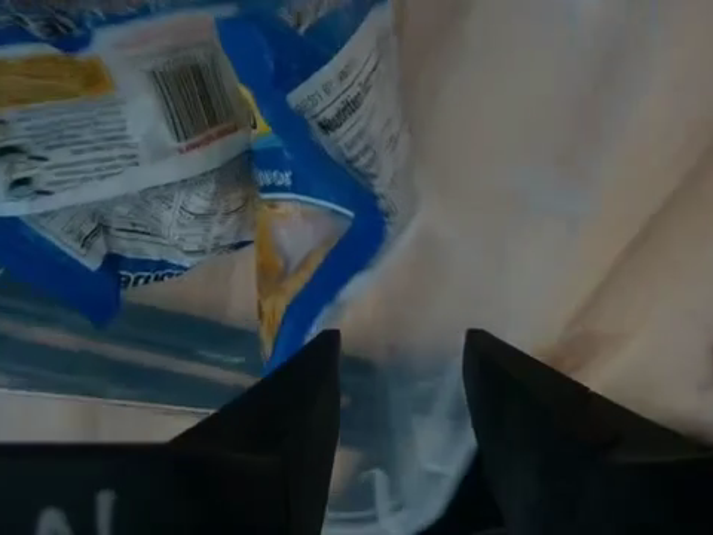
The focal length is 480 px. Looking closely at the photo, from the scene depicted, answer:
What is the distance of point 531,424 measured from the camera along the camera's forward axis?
0.07 meters

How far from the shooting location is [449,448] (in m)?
0.34

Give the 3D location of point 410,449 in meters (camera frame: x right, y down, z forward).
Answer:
(0.039, 0.130, 0.340)

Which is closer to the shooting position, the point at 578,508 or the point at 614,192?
the point at 578,508

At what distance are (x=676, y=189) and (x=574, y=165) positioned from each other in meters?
0.06

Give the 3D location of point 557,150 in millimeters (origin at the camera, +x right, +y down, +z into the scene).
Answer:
(99, -57, 234)

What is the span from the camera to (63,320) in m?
0.29

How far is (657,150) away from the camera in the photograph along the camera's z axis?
9.20 inches

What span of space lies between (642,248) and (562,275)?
4.6cm

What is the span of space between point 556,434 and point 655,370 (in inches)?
12.53

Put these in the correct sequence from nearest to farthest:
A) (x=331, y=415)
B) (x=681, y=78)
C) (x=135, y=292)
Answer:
1. (x=331, y=415)
2. (x=681, y=78)
3. (x=135, y=292)

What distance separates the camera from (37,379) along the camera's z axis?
0.32 metres

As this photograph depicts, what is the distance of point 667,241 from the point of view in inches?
10.40

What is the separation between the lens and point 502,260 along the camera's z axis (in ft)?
0.89

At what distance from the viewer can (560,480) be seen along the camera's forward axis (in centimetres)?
6.5

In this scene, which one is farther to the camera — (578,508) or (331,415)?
(331,415)

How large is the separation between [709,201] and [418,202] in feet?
0.51

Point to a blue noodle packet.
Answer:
(186,134)
